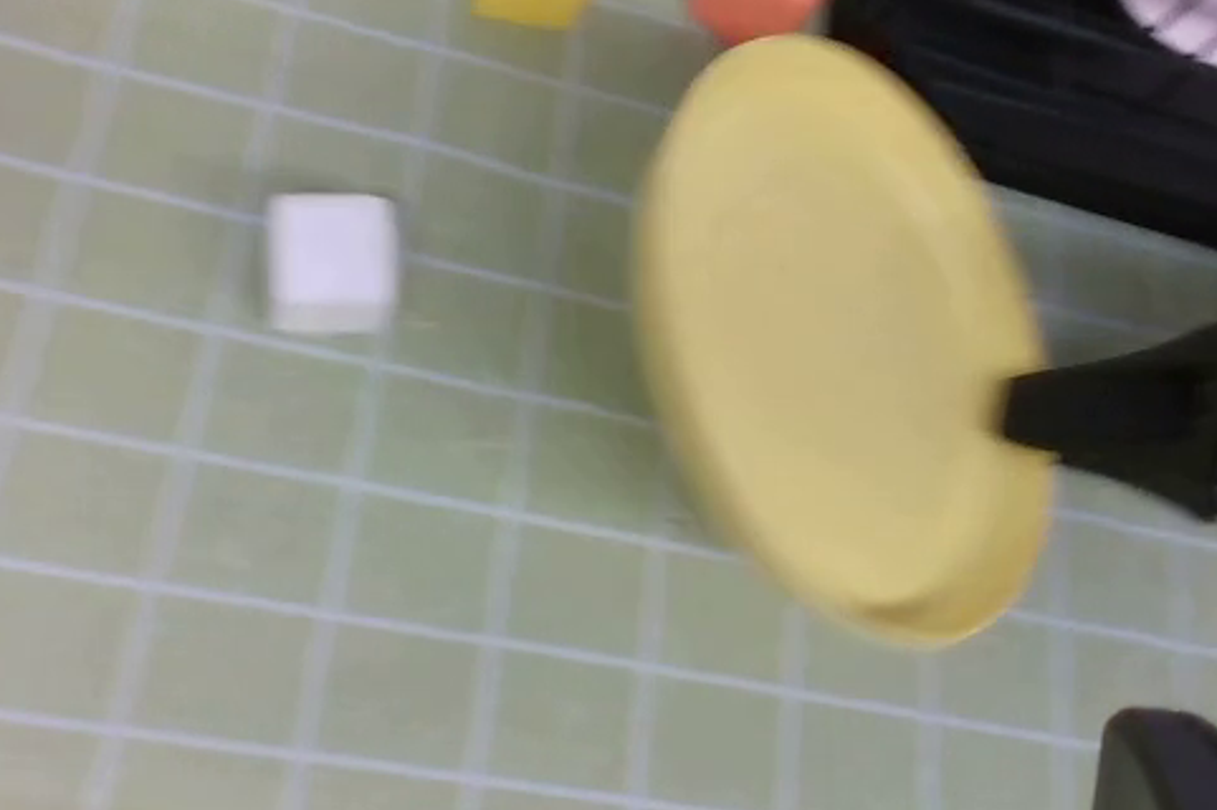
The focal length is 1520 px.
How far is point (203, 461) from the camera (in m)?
0.45
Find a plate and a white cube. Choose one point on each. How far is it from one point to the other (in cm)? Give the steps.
Plate: pixel (838, 325), depth ≈ 49.5 cm
White cube: pixel (332, 244), depth ≈ 46.3 cm
Difference across the image ≈ 15.9 cm
Depth difference = 49.5 − 46.3 = 3.2 cm
Distance = √(difference across the image² + depth difference²) = √(15.9² + 3.2²) = 16.2 cm
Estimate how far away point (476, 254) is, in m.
0.51
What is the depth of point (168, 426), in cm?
45.4
